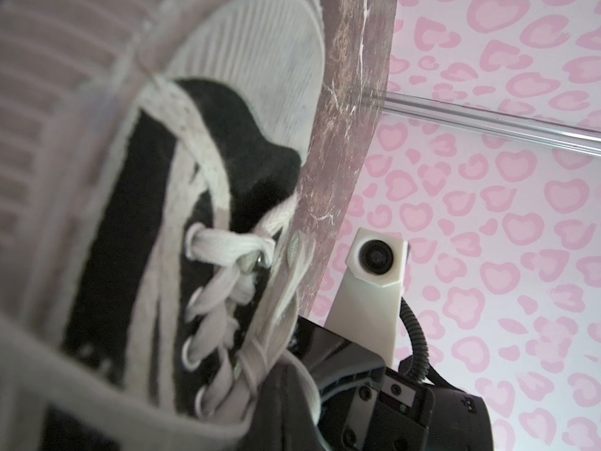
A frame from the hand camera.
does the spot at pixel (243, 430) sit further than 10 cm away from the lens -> no
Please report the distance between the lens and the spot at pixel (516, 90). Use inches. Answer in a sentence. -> The distance from the camera to the spot at pixel (516, 90) is 21.3 in.
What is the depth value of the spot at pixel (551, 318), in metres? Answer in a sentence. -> In camera coordinates, the spot at pixel (551, 318) has a depth of 0.597 m.
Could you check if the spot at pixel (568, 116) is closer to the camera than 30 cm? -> no
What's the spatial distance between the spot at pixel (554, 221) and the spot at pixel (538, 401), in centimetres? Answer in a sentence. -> Between the spot at pixel (554, 221) and the spot at pixel (538, 401), the distance is 35.2 cm.
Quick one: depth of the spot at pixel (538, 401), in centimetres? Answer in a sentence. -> From the viewpoint of this photo, the spot at pixel (538, 401) is 59.2 cm away.
